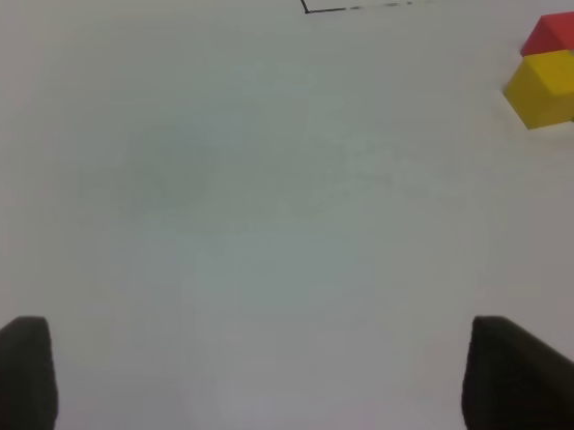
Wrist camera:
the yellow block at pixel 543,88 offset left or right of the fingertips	201 mm to the right
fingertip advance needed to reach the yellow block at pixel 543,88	324 mm
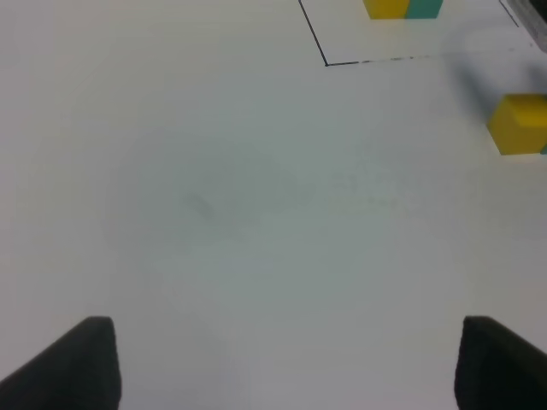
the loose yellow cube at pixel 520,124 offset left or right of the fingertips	200 mm to the right
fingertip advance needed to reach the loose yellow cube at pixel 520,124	326 mm
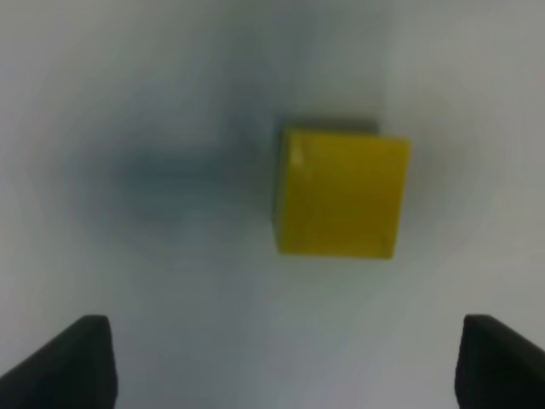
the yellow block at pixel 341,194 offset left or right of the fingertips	18 mm to the right
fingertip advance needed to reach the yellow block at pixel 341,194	57 mm
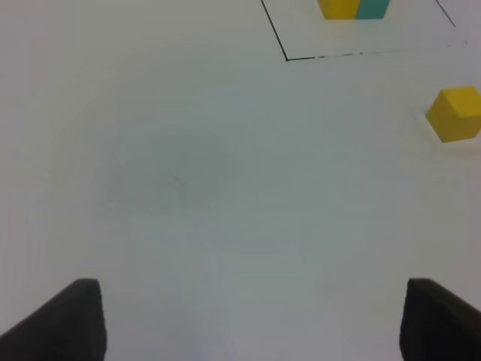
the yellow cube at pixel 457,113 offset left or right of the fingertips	200 mm to the right
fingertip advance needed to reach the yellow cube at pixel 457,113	324 mm
